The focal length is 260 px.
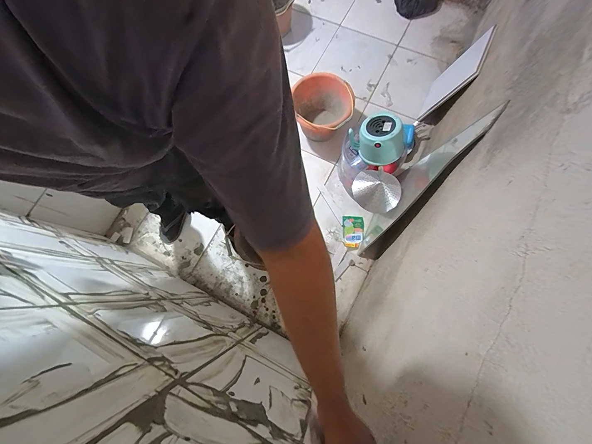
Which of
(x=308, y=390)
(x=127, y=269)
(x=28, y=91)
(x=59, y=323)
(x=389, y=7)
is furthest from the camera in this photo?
(x=389, y=7)

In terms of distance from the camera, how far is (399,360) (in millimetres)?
530

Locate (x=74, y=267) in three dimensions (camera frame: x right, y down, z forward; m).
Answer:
(-0.557, 0.115, 0.658)

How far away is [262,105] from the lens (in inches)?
7.31

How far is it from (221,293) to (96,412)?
89.6 cm

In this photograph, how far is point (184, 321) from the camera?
69.4 centimetres

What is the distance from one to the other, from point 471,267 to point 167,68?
511 millimetres

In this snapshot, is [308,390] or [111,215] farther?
[111,215]

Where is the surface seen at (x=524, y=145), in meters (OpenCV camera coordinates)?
(0.410, -0.137, 0.470)

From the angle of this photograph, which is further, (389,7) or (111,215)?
(389,7)

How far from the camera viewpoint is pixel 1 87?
0.157m

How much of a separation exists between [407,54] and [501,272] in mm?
1478

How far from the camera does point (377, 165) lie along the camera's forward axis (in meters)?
1.012

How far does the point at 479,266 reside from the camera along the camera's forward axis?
16.96 inches

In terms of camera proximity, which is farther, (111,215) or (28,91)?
(111,215)

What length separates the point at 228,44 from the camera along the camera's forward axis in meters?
0.145

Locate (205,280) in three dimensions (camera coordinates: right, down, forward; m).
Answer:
(-0.409, 0.263, 1.182)

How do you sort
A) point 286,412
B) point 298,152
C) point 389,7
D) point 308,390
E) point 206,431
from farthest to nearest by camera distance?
point 389,7, point 308,390, point 286,412, point 206,431, point 298,152

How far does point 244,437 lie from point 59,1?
1.566 ft

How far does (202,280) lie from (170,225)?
317mm

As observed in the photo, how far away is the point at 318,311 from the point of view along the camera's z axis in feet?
1.049

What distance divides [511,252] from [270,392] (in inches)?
19.96

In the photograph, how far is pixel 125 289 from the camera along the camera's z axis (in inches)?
27.52
